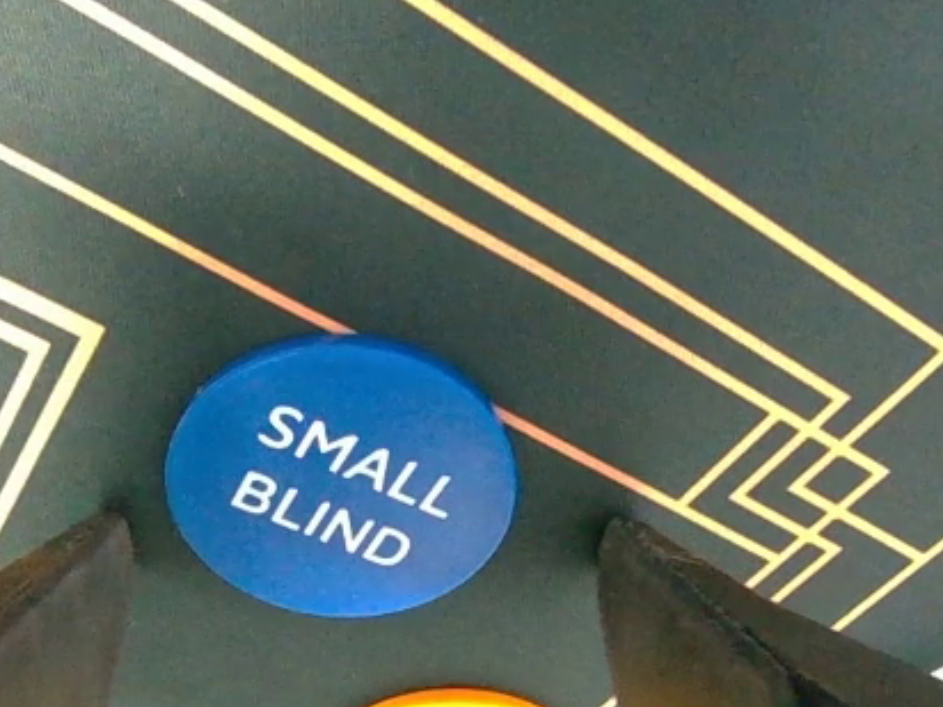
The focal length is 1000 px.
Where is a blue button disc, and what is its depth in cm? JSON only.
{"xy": [337, 456], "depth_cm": 13.4}
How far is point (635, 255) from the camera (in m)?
0.121
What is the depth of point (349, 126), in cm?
11.2
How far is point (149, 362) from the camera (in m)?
0.131
